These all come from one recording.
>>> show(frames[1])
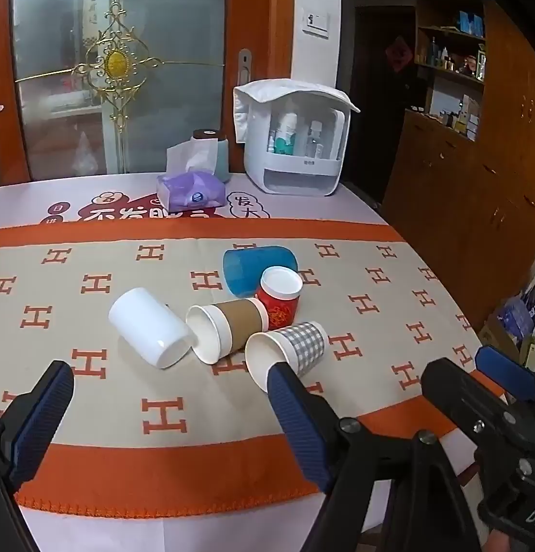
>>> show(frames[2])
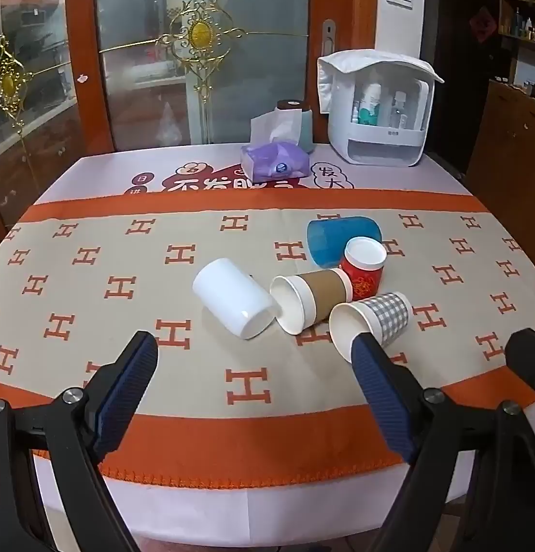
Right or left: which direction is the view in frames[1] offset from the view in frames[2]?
Right
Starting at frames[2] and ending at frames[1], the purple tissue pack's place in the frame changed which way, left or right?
Left
